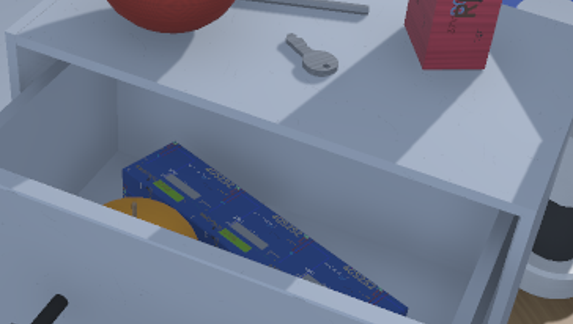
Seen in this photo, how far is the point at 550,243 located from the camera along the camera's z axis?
3.356ft

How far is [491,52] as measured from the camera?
614mm

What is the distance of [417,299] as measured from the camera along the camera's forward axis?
25.26 inches

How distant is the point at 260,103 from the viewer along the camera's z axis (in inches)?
21.94

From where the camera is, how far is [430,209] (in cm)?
64.4

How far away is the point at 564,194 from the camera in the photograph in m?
0.969

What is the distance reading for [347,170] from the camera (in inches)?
25.71

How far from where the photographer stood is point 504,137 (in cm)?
55.4

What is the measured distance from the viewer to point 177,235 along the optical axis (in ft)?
1.603
